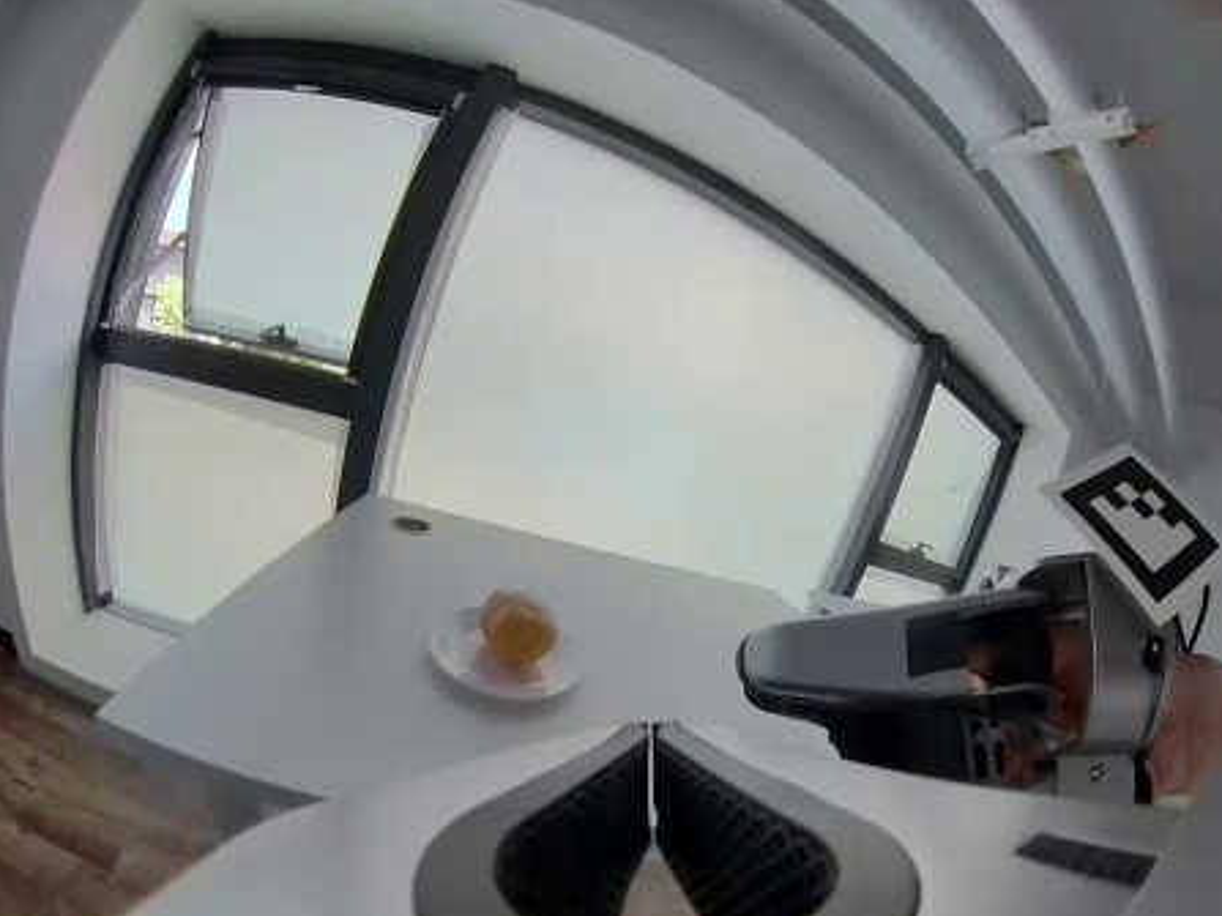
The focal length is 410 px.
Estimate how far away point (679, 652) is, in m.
0.510
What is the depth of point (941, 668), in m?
0.102
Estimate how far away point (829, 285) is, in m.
1.207
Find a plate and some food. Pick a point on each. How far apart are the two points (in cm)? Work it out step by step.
Plate: pixel (460, 649), depth ≈ 35.4 cm
Food: pixel (520, 632), depth ≈ 34.6 cm
Offset in the image plane ≈ 6.6 cm
Depth offset = 35.4 − 34.6 = 0.8 cm
Straight-line distance = √(offset in the image plane² + depth offset²) = √(6.6² + 0.8²) = 6.6 cm
